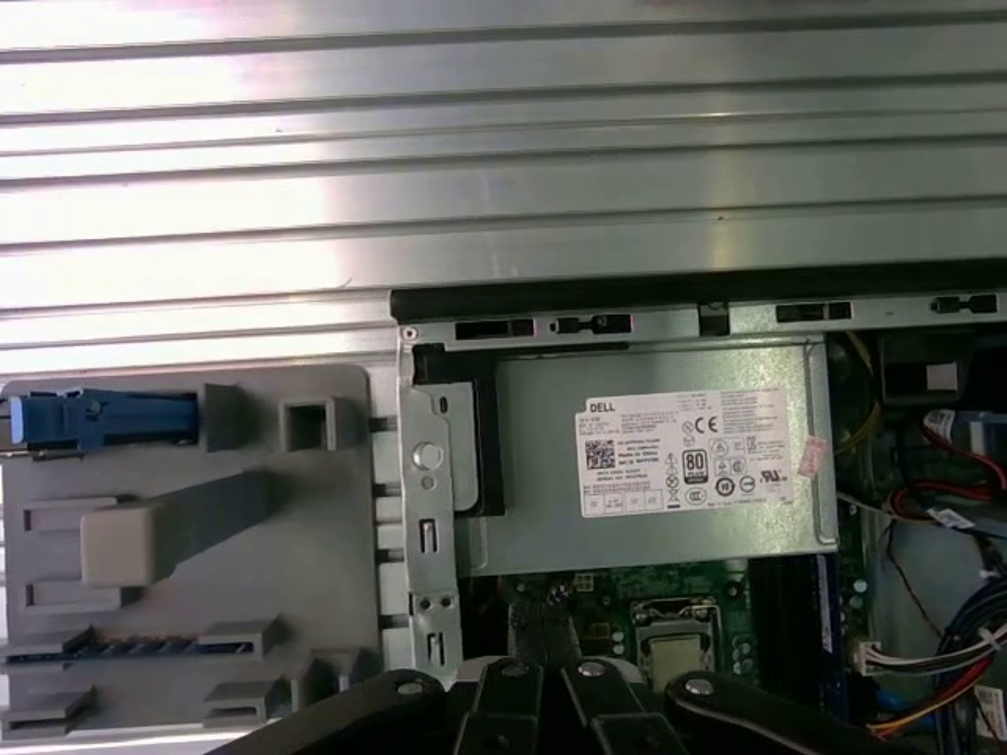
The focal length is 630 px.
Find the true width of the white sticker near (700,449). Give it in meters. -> I'd say 0.042 m.
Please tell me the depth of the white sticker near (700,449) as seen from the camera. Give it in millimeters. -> Roughly 224 mm.
